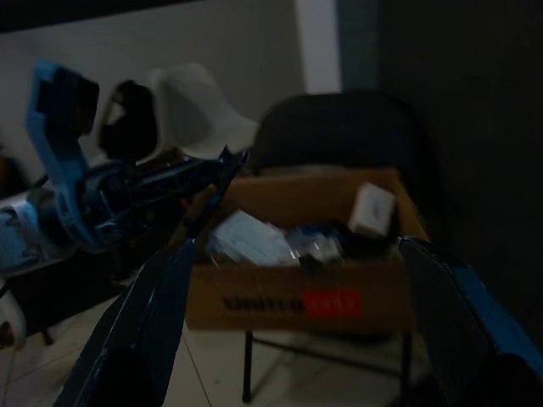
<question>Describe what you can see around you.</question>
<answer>In a dim, blurry indoor scene, an open cardboard box holding several items, including white ones, sits in front of a dark chair. Another robot arm with blue parts reaches in from the left, and a white chair stands in the background on a tiled floor. Dark gripper fingers with blue edges show at the bottom corners.</answer>
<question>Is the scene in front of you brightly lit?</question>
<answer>No, it's quite dark.</answer>
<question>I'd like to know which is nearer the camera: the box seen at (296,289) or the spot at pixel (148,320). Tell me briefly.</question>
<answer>That would be the spot at pixel (148,320).</answer>
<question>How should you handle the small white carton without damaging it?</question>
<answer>Grip it gently by its opposite sides and lift it straight up so it isn't crushed.</answer>
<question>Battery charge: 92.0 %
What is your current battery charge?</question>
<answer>My battery charge is 92.0 %.</answer>
